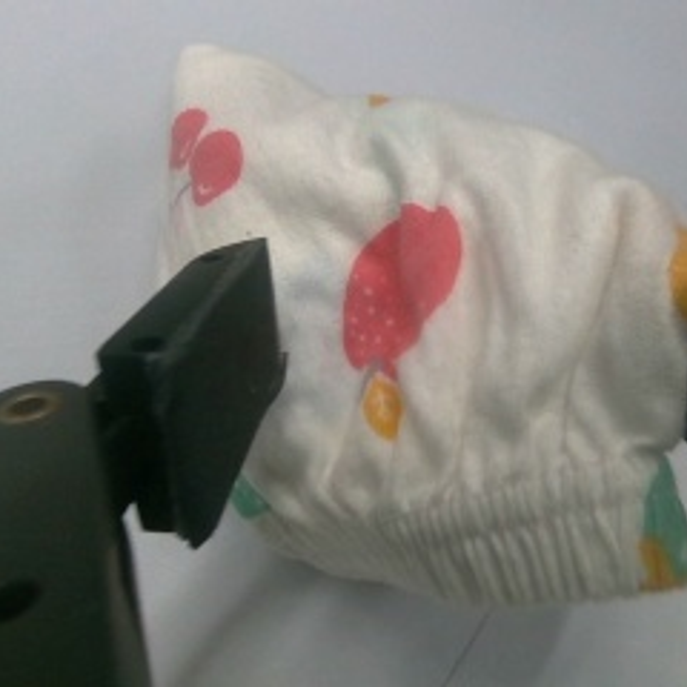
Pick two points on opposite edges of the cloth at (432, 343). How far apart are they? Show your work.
Actual span ≈ 8.2 cm
Endpoints: (401, 586), (463, 112)
Apparent span = √((463 - 401)² + (586 - 112)²) = 478 px
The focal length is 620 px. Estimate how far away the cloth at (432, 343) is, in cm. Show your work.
Distance from the camera = focal length × actual span / apparent span = 620 × 8.2 / 478 = 10.6 cm
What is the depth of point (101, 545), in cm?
5.5
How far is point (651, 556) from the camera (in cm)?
8.8
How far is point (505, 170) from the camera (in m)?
0.102
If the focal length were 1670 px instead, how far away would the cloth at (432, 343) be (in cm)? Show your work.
Distance from the camera = focal length × actual span / apparent span = 1670 × 8.2 / 478 = 28.6 cm
